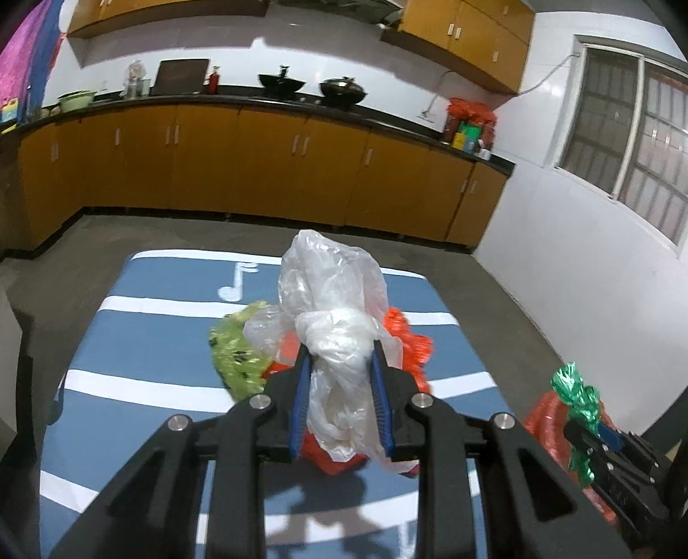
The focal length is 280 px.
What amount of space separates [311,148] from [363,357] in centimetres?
156.2

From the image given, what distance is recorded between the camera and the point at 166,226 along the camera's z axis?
1.41 metres

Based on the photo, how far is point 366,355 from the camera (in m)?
0.11

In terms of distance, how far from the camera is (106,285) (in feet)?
2.98

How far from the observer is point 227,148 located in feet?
4.36

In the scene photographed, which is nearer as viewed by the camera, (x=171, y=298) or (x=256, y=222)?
(x=171, y=298)

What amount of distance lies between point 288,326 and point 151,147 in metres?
1.74

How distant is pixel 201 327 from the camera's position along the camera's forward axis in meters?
0.30

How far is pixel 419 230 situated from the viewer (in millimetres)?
1903

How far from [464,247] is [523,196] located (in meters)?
0.69

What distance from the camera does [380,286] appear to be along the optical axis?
0.13 metres

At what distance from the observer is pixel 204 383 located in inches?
9.67

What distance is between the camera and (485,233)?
2.02 meters

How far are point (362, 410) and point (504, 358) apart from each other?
136.9 centimetres

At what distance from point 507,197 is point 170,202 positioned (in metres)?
2.38

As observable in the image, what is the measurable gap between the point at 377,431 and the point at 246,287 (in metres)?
0.33

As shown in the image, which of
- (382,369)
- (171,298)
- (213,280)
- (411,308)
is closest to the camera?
(382,369)

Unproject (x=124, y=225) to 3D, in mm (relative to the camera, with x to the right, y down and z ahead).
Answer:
(-1399, -352, 1305)

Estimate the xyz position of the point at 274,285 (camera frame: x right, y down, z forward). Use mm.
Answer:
(-107, 8, 411)

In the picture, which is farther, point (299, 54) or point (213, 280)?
point (299, 54)

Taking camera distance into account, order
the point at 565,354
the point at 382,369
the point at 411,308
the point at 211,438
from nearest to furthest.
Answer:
the point at 211,438 < the point at 382,369 < the point at 411,308 < the point at 565,354

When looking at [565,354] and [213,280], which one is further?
[565,354]

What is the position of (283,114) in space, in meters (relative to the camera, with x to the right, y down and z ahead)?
(-0.333, -0.915, 1.288)
